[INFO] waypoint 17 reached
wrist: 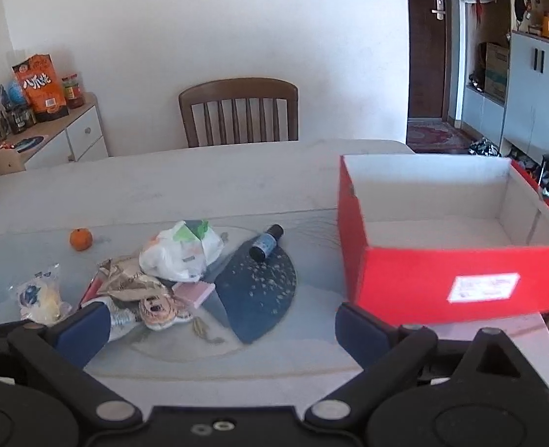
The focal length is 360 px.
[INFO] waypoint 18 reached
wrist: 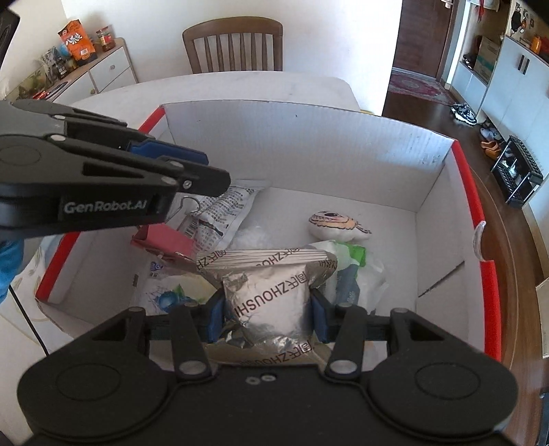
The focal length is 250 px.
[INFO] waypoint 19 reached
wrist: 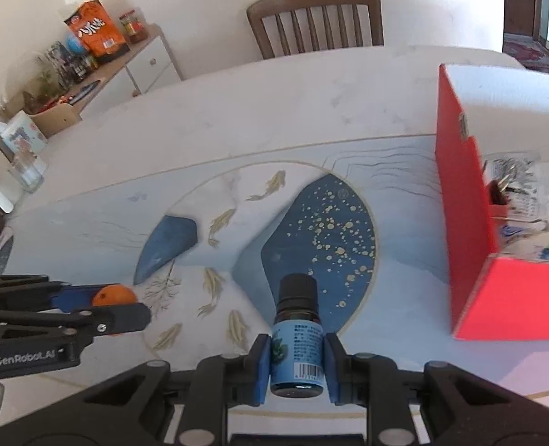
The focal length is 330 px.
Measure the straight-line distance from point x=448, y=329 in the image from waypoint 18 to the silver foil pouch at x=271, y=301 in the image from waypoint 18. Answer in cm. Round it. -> roughly 13 cm
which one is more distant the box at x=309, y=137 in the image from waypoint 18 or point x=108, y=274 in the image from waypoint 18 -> It would be the box at x=309, y=137 in the image from waypoint 18.
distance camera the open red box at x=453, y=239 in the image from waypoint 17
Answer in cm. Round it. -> Depth: 49 cm.
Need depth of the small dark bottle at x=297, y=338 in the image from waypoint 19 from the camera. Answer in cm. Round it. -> Around 13 cm.
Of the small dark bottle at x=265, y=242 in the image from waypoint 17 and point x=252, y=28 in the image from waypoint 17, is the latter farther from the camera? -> yep
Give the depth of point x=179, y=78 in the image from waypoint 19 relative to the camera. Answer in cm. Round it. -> About 129 cm from the camera.
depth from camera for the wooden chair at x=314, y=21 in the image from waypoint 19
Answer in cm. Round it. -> Depth: 105 cm.
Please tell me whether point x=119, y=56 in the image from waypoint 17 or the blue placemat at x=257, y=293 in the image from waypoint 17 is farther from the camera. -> Farther: point x=119, y=56 in the image from waypoint 17
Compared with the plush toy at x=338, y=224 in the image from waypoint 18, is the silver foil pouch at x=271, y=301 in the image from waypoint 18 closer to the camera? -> yep
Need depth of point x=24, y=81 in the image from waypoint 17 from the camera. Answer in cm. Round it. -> It's 106 cm away.
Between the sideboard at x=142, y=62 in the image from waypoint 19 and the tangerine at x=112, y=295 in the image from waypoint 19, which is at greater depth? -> I'd go with the sideboard.
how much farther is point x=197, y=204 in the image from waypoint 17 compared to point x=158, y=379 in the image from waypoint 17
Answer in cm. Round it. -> Looks like 29 cm.
